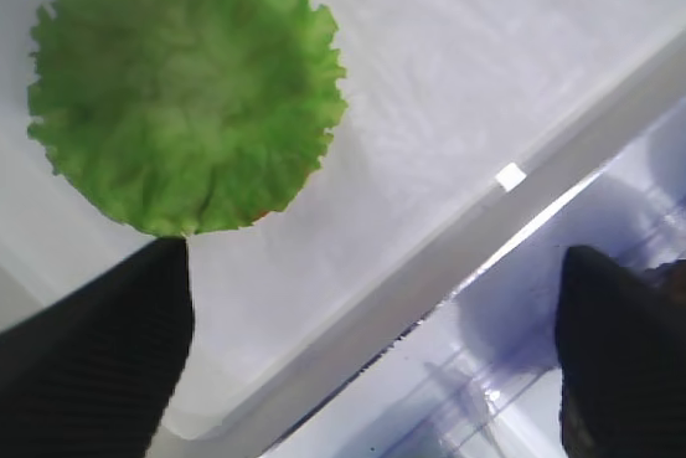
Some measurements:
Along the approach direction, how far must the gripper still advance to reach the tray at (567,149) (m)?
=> approximately 0.144 metres
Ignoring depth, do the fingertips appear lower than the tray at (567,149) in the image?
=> yes
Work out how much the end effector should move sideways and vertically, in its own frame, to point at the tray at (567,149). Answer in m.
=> right 0.082 metres / down 0.031 metres
